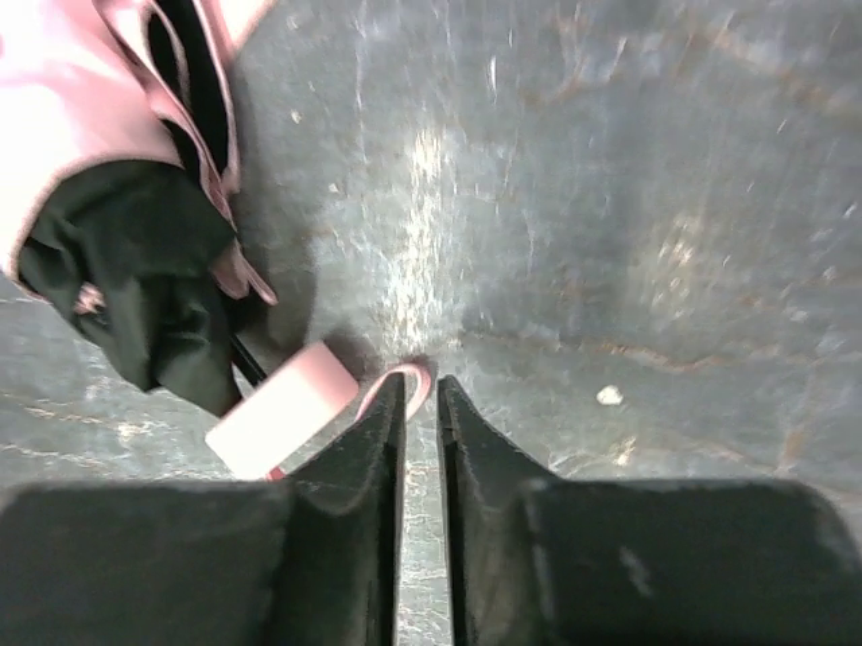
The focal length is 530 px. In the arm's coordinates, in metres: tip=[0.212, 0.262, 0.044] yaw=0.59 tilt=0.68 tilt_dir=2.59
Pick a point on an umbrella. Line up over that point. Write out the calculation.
Umbrella: pixel (117, 234)
Where the gripper would land: (452, 351)
Error right in the image ≈ -0.080 m
Error up in the image ≈ 0.043 m
Image right, in the arm's axes = (cos(yaw), sin(yaw)) = (cos(0.59), sin(0.59)) = (0.831, 0.556)
Image up, in the arm's axes = (-sin(yaw), cos(yaw)) = (-0.556, 0.831)
Move = error right × image right + error up × image up = -0.080 × (0.831, 0.556) + 0.043 × (-0.556, 0.831) = (-0.090, -0.009) m
New position = tip + move = (0.212, 0.262) + (-0.090, -0.009) = (0.122, 0.253) m
Length of the move = √((-0.090)² + (-0.009)²) = 0.090 m
Lined up to begin with (within 0.02 m)? 0.090 ≥ 0.02, so no
